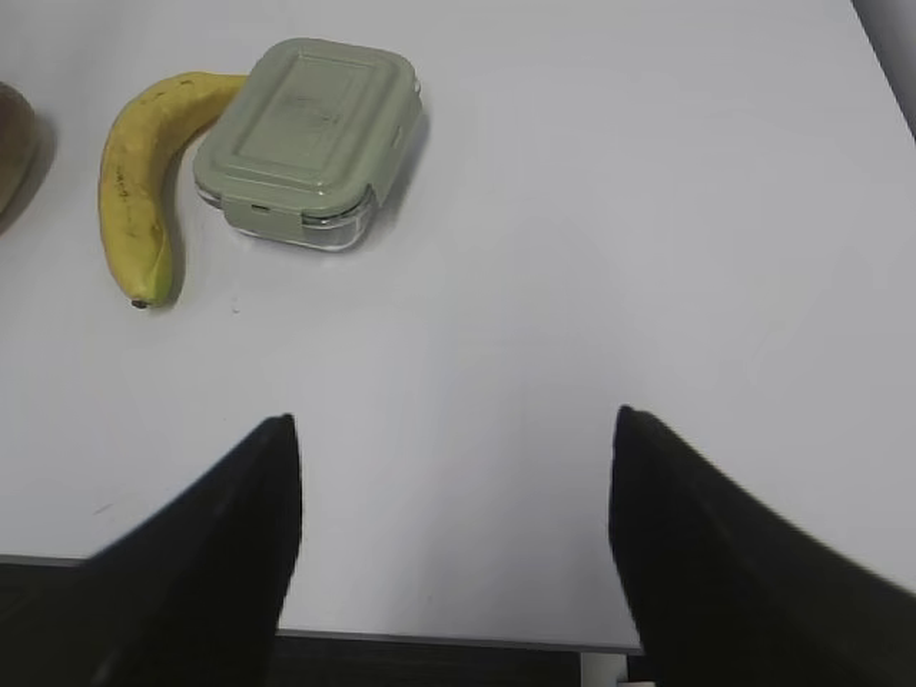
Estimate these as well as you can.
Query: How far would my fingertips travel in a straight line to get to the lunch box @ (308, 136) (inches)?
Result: 12.7 inches.
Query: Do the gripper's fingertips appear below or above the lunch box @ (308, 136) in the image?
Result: Below.
